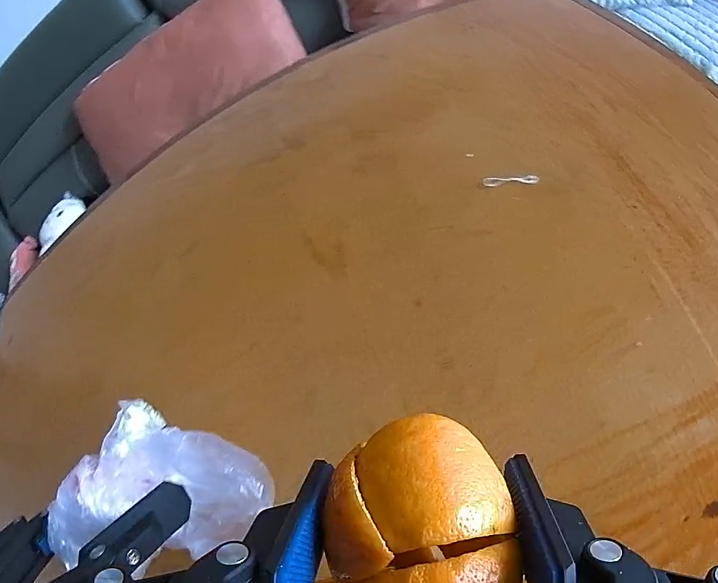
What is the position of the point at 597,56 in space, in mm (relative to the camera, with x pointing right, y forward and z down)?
(165, 252, -185)

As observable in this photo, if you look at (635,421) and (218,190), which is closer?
(635,421)

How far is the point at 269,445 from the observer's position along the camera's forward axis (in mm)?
193

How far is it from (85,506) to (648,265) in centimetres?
27.3

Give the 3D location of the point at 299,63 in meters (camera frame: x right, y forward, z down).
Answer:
(-0.063, 0.374, -0.221)

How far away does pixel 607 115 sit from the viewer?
219 millimetres

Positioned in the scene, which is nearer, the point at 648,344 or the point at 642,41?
the point at 648,344

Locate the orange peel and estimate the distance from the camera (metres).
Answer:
(424,550), 0.076 metres

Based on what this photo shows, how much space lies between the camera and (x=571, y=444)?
14.5cm

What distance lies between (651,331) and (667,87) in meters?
0.194

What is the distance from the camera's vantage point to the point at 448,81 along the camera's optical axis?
0.919 feet

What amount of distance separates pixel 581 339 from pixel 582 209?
7.1 centimetres

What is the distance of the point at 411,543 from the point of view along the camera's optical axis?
3.03 inches

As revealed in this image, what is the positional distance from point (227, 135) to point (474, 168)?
0.225 metres

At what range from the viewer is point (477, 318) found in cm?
18.6

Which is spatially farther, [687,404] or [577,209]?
[577,209]

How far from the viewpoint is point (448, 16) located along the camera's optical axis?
33.7 centimetres

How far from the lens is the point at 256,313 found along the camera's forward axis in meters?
0.235
